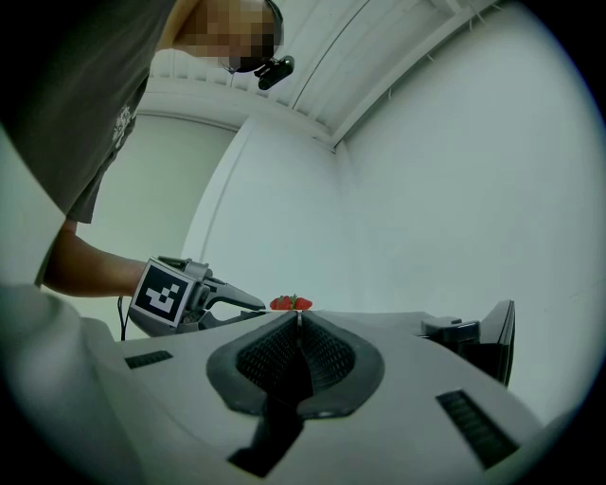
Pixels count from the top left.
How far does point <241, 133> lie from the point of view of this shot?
The distance from the camera to point <241, 133> is 1.00 m.
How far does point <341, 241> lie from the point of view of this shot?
The distance from the camera to point <341, 241> is 1.07 m.
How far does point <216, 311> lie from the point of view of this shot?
The distance from the camera to point <216, 311> is 0.58 m.
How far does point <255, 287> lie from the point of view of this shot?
The distance from the camera to point <255, 287> is 0.70 m.
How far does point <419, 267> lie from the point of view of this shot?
The distance from the camera to point <419, 267> is 0.65 m.
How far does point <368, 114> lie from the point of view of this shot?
The distance from the camera to point <368, 114> is 1.15 m.
